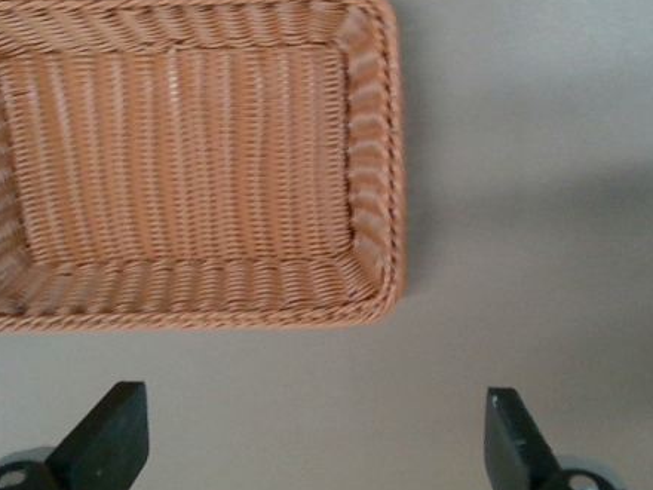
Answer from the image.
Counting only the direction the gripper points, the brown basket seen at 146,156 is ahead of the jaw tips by 31 cm.
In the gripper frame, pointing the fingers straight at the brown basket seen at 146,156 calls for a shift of 16 cm left and 7 cm up.
